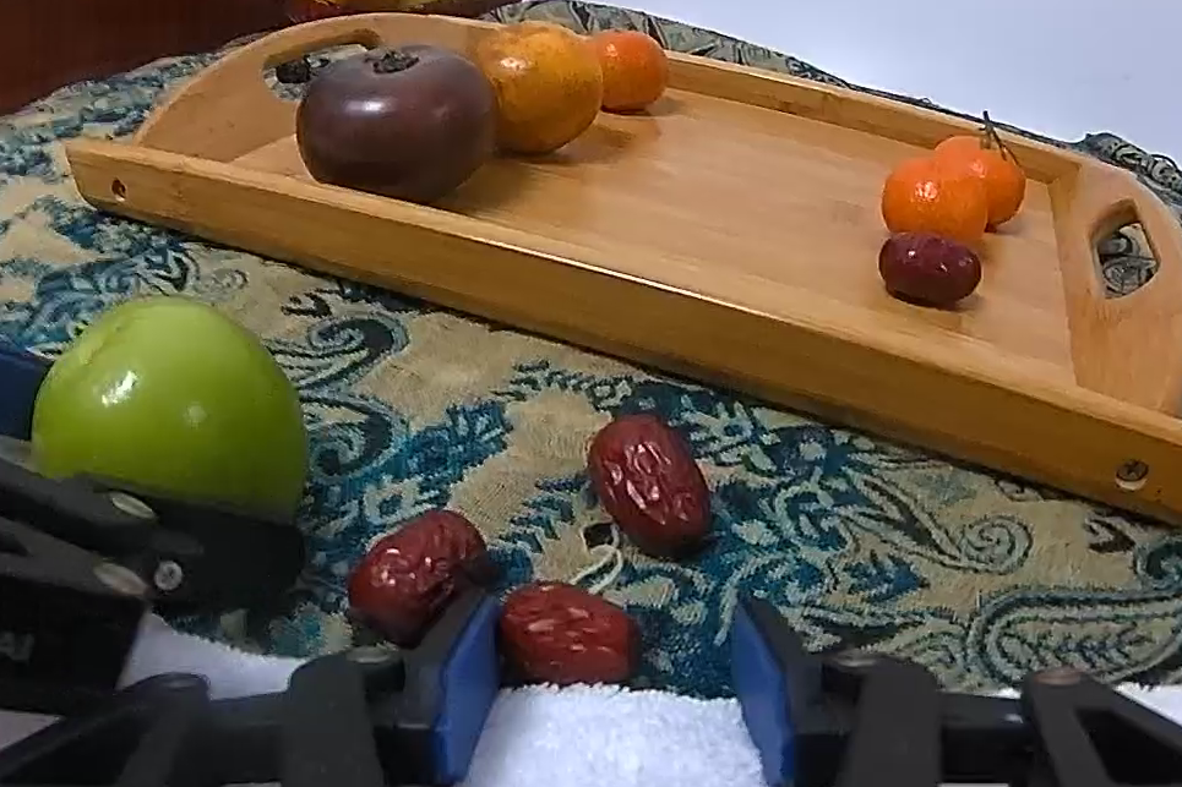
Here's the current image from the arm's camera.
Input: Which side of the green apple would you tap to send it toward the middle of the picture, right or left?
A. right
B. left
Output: B.
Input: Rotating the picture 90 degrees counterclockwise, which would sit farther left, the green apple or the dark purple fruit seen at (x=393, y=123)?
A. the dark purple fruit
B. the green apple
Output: A.
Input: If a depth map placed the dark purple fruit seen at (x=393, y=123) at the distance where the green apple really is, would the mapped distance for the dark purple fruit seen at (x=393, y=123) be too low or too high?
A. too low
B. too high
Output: A.
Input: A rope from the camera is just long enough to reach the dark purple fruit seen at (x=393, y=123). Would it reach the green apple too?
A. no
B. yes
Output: B.
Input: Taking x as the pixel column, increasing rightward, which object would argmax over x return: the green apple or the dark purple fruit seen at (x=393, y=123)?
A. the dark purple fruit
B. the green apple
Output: A.
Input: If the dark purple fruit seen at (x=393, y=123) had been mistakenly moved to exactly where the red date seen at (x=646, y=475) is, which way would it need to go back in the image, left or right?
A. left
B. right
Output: A.
